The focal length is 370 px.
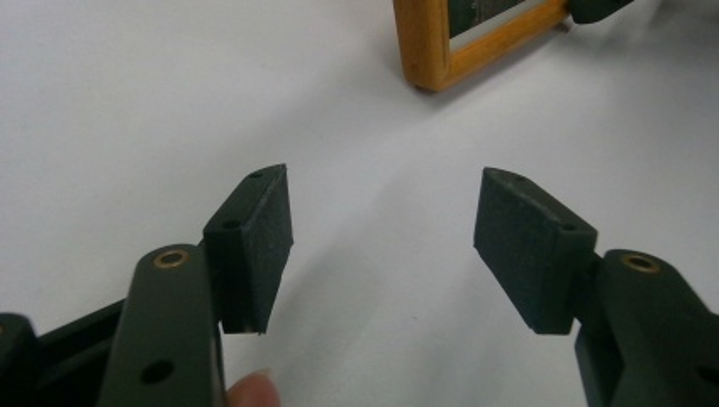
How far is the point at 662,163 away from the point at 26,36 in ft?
1.016

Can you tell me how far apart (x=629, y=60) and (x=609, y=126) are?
0.055m

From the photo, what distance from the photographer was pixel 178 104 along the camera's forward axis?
0.541 feet

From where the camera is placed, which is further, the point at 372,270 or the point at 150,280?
the point at 372,270

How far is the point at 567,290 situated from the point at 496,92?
13.2 cm

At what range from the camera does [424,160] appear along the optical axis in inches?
6.26

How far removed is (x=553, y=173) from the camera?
0.160 meters

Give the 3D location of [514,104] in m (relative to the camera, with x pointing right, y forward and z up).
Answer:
(0.077, 0.180, 0.049)

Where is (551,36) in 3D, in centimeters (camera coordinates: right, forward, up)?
(11.1, 20.7, 9.5)

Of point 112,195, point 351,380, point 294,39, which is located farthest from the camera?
point 294,39

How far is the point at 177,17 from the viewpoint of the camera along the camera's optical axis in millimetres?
195

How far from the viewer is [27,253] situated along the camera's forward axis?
4.96 inches

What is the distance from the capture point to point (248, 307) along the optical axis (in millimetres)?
77

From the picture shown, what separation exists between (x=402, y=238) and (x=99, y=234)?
0.110 meters

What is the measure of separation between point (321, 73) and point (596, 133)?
13.6 centimetres

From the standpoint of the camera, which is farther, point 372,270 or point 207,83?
point 207,83

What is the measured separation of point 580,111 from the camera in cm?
18.1

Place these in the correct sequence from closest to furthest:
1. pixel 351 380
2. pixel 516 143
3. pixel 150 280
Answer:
pixel 150 280, pixel 351 380, pixel 516 143

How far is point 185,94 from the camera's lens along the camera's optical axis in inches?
6.63

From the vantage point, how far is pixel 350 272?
0.131 metres

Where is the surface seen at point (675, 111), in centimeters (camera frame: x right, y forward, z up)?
(16.0, 18.3, 4.6)
